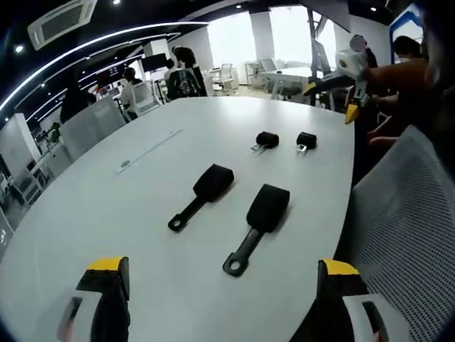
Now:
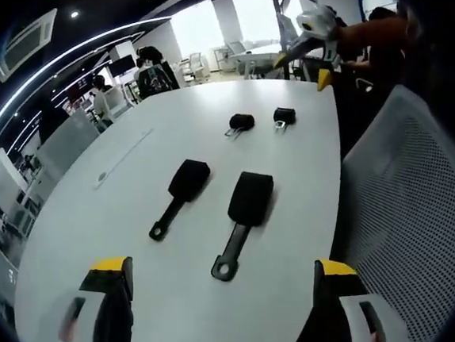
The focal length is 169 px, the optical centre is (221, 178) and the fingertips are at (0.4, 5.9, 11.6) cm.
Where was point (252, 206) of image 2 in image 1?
[268, 215]
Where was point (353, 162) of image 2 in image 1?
[362, 191]
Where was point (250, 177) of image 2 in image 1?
[271, 189]
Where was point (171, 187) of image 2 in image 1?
[196, 186]
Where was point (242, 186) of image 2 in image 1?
[263, 196]
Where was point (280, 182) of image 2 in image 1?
[294, 199]
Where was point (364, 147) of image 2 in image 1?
[373, 178]
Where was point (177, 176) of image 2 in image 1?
[203, 178]
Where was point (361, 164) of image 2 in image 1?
[368, 194]
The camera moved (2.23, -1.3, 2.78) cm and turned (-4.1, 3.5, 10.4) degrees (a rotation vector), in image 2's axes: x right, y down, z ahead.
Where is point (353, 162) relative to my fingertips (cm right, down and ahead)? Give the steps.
Same point in image 1: (362, 191)
Lens distortion: too large to triangulate
Estimated depth ≈ 22.0 cm
Right of the camera ≈ 22.4 cm
Down from the camera ≈ -2.8 cm
From the fingertips = (right, down, depth) - fingertips = (22.4, -2.8, 22.0) - (0.4, 5.9, 11.6) = (22.0, -8.7, 10.4) cm
Is that point where the fingertips would close? no
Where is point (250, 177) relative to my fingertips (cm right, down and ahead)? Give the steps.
Same point in image 1: (271, 189)
Lens distortion: too large to triangulate
Estimated depth ≈ 23.4 cm
Right of the camera = (x - centre x) * depth / focal length = (250 - 221) * 23.4 / 169 = 4.0 cm
Down from the camera = (y - centre y) * depth / focal length = (177 - 178) * 23.4 / 169 = -0.1 cm
From the fingertips = (right, down, depth) - fingertips = (4.0, -0.1, 23.4) - (0.4, 5.9, 11.6) = (3.6, -6.0, 11.8) cm
Is that point where the fingertips would close? no
